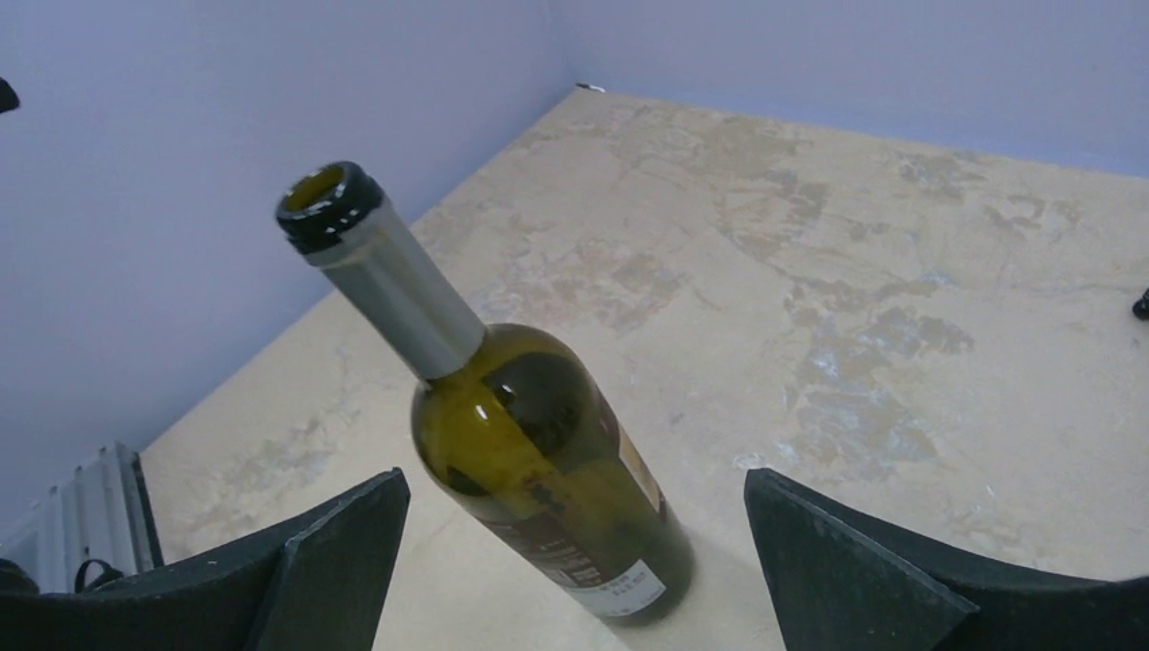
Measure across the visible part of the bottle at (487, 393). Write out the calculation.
True size ~ 6.6 cm
Edges: (414, 440), (565, 345)
Apparent size = sqrt((565 - 414)**2 + (440 - 345)**2) = 178 px
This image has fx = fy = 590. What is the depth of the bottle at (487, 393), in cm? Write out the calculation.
Distance from the camera = focal length * true size / apparent size = 590 * 6.6 / 178 = 21.9 cm
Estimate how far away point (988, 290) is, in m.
0.391
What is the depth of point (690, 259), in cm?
51.7
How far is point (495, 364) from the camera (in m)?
0.204
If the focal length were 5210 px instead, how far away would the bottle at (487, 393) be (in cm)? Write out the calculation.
Distance from the camera = focal length * true size / apparent size = 5210 * 6.6 / 178 = 193.2 cm
